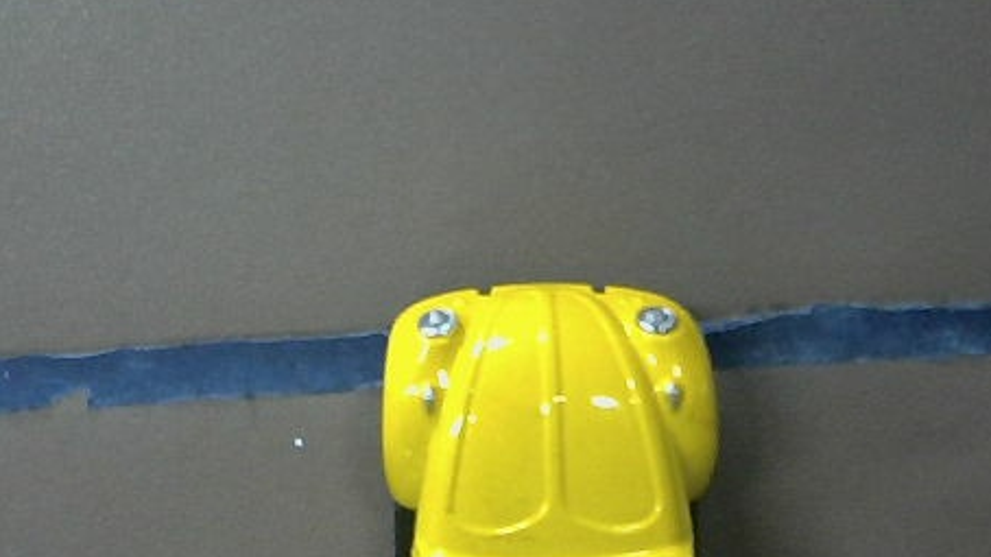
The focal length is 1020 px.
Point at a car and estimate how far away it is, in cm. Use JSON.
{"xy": [553, 433], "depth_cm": 12.6}
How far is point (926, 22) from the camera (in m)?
0.163
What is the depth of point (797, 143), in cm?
16.3
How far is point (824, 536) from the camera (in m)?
0.160
